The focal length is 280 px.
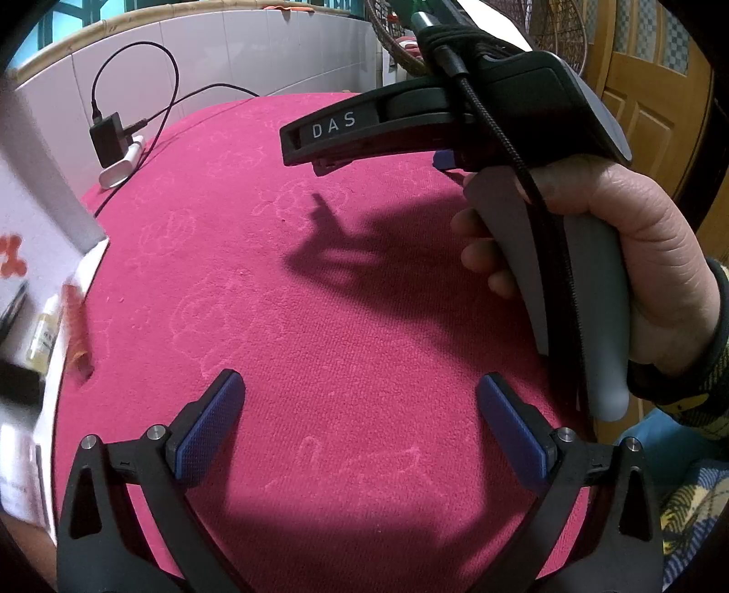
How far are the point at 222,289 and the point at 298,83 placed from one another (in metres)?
1.000

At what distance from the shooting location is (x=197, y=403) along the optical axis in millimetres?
81

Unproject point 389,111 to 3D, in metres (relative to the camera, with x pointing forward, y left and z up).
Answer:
(0.079, -0.010, 0.062)

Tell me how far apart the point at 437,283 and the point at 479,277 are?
27 mm

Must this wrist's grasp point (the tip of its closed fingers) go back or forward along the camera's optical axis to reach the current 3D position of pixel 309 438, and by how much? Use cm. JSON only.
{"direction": "back", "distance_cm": 2.9}

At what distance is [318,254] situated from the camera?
0.160 meters

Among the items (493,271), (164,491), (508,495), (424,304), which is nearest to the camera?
(164,491)

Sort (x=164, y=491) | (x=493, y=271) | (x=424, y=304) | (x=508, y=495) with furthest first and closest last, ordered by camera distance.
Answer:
(x=424, y=304)
(x=493, y=271)
(x=508, y=495)
(x=164, y=491)

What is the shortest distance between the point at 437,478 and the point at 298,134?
0.504 ft

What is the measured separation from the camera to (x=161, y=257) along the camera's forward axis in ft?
0.529

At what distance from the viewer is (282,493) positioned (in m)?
0.087

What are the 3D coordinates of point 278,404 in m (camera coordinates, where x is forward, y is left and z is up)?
(0.109, 0.035, -0.044)

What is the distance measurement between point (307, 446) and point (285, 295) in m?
0.077

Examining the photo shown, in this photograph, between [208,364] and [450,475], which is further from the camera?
[208,364]

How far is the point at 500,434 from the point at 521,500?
39mm

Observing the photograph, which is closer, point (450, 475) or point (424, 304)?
point (450, 475)

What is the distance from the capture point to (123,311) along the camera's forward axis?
5.27 inches

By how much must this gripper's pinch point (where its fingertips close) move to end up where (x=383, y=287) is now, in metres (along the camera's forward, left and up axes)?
(0.015, -0.012, 0.041)

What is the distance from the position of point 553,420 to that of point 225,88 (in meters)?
0.783

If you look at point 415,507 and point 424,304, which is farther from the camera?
point 424,304

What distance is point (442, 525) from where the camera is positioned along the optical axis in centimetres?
7.9

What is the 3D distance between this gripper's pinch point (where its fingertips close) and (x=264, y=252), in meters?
0.091

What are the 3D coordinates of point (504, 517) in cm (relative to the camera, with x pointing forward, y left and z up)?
(7.7, -5.9, -8.9)

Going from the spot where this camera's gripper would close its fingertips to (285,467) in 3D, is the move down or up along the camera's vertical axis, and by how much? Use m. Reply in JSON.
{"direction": "down", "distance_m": 0.032}

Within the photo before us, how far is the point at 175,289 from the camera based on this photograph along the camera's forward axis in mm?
144

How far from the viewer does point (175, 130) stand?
349 mm

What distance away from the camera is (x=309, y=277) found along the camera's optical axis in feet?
0.492
